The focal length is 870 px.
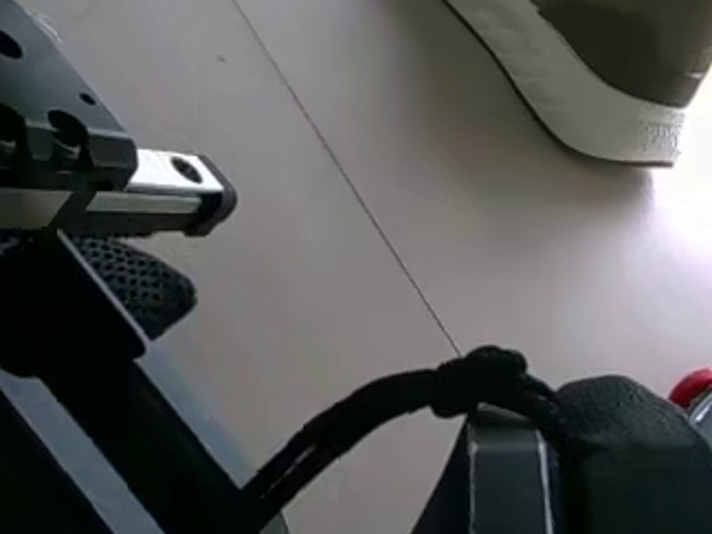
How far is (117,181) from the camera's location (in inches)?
5.28

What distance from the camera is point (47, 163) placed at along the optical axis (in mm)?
117

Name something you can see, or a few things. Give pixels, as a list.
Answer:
- cord (438,396)

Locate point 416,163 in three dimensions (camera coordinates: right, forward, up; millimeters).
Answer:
(28, 399, 46)

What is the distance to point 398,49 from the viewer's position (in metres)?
0.458

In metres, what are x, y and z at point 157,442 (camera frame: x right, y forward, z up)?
(-0.029, 0.128, -0.026)

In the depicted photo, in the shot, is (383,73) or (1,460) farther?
(383,73)

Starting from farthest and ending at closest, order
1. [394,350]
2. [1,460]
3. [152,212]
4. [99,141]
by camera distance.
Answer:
[394,350], [152,212], [99,141], [1,460]

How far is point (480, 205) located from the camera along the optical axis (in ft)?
1.304

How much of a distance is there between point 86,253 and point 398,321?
0.183m

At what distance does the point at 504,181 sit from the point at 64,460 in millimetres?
346

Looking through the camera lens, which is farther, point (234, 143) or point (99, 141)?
point (234, 143)

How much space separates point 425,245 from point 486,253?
0.031 m

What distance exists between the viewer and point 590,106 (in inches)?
17.15

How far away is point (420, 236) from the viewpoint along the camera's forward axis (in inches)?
14.32

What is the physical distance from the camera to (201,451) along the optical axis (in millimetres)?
126

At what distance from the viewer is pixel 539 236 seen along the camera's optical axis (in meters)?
0.400

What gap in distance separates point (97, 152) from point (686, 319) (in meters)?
0.343
